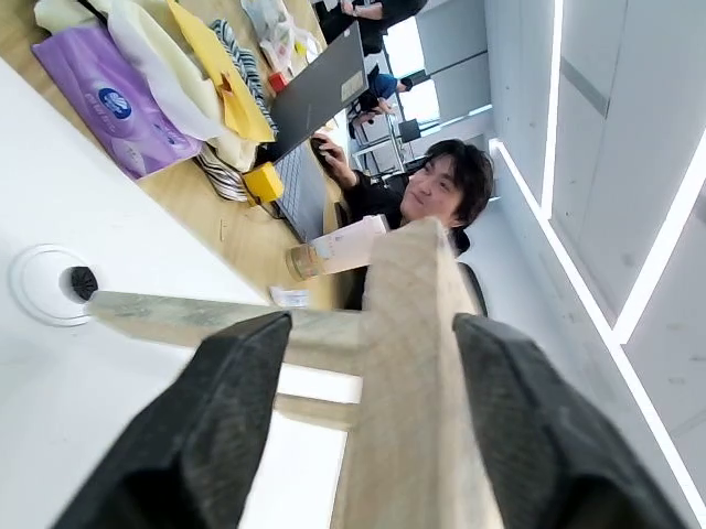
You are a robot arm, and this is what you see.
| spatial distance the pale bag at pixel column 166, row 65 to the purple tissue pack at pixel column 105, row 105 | 0.065 meters |
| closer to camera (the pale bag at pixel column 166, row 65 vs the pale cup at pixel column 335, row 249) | the pale bag |
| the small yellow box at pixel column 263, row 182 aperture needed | 0.050 meters |
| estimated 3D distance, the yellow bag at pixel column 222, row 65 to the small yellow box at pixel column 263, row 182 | 0.146 meters |
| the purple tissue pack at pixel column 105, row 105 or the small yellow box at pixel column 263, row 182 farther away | the small yellow box |
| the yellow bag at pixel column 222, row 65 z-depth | 0.413 meters |
